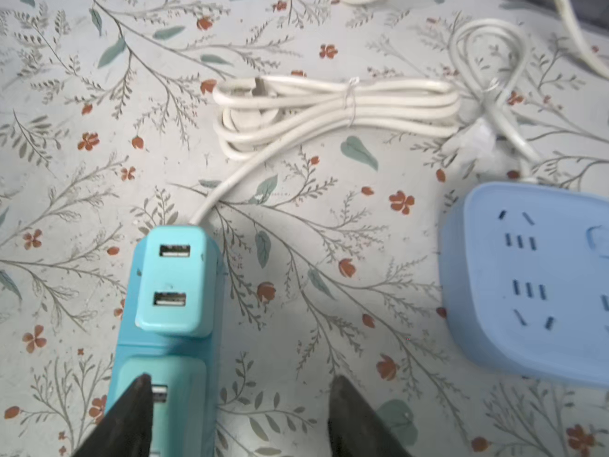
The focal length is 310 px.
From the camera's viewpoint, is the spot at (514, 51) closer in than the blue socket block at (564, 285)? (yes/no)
no
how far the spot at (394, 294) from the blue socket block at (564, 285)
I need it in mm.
79 millimetres
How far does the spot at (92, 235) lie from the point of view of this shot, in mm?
188 millimetres
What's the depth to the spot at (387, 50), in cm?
28.7 centimetres
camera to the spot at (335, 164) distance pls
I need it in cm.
23.7 centimetres
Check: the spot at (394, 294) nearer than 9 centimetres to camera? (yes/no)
no
